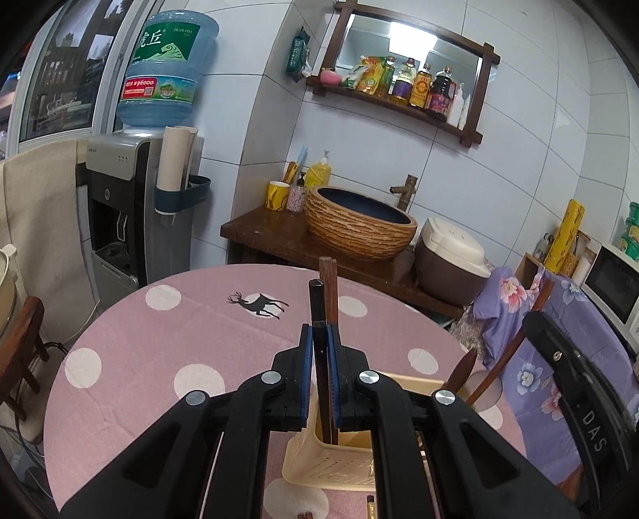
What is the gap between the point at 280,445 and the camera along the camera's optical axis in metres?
0.23

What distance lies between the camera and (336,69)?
0.81m

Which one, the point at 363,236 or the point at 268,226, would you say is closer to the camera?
the point at 363,236

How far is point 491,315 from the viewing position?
1.919 ft

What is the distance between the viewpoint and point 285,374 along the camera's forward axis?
3.16 inches

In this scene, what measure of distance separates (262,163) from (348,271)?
1.682 ft

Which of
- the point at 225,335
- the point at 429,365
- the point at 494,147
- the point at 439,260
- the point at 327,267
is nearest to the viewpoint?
the point at 327,267

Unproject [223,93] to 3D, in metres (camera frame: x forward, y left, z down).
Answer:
(0.584, 0.306, -0.550)

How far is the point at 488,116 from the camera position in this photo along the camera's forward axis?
73.5 cm

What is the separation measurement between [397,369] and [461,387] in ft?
0.76

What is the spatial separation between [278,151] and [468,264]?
803mm

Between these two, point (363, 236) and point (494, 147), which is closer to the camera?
point (363, 236)

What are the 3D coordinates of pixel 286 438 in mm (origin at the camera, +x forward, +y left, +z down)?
(238, 40, 204)

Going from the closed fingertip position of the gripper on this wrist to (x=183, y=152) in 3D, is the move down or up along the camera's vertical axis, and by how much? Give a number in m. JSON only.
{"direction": "up", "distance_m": 0.319}

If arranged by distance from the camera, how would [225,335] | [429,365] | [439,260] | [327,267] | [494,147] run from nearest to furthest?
[327,267], [225,335], [429,365], [439,260], [494,147]

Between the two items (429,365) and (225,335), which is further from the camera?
(429,365)

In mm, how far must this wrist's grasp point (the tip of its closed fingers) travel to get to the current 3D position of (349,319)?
358

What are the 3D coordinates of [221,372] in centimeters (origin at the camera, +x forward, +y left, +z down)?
(29.3, 13.5, 14.4)

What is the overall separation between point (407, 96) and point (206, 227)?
36.04 inches

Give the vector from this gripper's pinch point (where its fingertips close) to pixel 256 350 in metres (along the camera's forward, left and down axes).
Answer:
(0.217, 0.096, 0.092)

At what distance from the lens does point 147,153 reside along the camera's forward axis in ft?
1.49

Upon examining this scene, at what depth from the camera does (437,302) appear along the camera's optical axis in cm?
65.0

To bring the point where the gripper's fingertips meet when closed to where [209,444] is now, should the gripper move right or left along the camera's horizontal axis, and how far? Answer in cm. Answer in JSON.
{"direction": "left", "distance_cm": 3.2}

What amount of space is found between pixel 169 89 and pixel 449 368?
95.8 centimetres

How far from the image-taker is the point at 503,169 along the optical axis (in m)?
0.82

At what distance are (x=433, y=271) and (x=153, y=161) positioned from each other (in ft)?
2.67

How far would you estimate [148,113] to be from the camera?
44.5 centimetres
